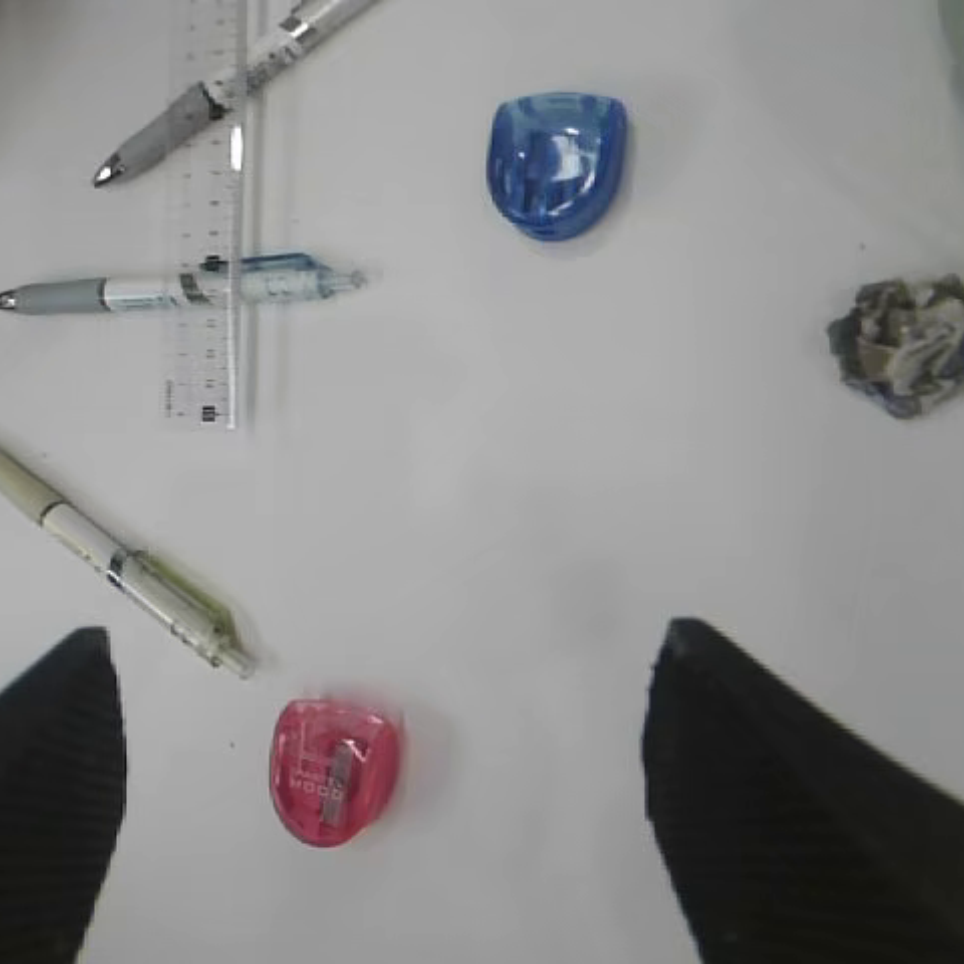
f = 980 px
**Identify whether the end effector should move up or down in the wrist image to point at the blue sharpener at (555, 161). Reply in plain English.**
To face the blue sharpener at (555, 161) head-on, the arm should shift in its camera frame up.

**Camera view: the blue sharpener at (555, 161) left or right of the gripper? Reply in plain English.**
Relative to my fingers, the blue sharpener at (555, 161) is on my right.

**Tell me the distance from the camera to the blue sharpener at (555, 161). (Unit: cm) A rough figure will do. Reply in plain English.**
Along the camera's viewing axis, the blue sharpener at (555, 161) is 28 cm out.

